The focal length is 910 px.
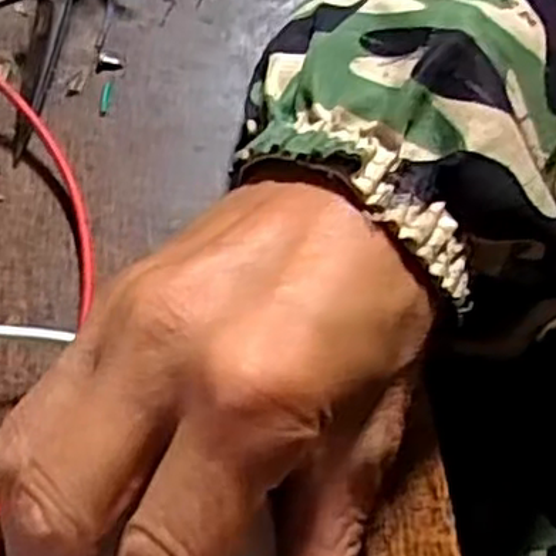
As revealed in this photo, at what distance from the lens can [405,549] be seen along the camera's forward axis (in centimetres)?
27.3

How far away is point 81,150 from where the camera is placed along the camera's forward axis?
0.307 m

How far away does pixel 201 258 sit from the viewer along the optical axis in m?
0.219

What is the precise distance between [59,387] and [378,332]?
0.257ft

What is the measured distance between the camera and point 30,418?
226mm

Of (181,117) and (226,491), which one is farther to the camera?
(181,117)

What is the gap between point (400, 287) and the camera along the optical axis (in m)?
0.229

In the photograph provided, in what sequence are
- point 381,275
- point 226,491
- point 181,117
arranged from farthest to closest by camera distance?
point 181,117
point 381,275
point 226,491

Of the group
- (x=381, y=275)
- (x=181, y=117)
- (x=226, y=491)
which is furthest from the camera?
(x=181, y=117)

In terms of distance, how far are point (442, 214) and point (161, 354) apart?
81mm

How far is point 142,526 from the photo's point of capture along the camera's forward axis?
0.667ft

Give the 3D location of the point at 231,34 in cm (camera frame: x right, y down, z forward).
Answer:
(-1.7, -8.9, 32.3)

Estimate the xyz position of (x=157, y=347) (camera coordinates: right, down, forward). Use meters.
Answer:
(-0.027, 0.015, 0.206)

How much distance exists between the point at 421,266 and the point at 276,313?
47mm

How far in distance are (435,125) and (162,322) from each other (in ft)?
0.296

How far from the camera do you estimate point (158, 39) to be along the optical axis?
32.2 cm

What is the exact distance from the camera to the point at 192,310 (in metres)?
0.206

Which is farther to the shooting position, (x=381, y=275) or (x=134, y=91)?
(x=134, y=91)

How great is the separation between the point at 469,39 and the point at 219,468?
0.422ft

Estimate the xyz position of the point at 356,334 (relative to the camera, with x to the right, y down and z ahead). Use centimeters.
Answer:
(1.8, 1.2, 21.2)

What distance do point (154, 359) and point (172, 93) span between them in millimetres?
137

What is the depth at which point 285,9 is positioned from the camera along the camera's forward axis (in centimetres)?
32.9
